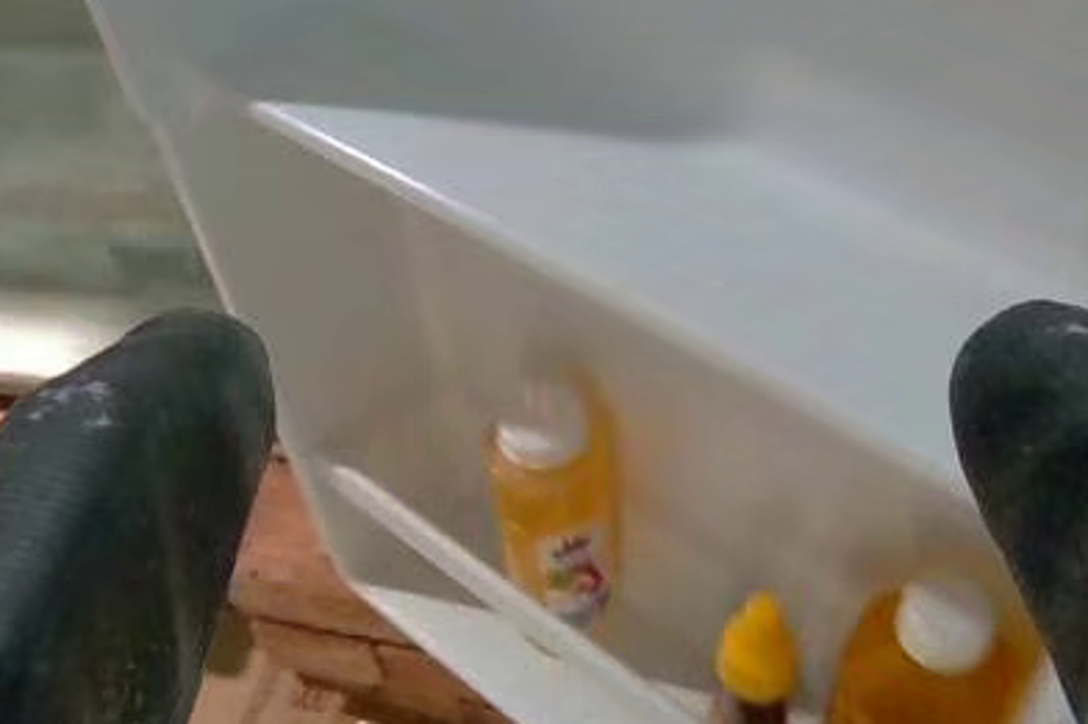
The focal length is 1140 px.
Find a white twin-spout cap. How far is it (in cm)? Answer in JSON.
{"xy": [945, 619], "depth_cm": 38.4}
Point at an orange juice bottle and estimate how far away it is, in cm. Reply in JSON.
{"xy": [925, 675], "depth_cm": 39.6}
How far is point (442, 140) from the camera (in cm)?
35.7
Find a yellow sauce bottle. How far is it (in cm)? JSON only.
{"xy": [550, 450], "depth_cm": 48.9}
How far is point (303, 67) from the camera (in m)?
0.383
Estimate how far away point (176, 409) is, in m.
0.080
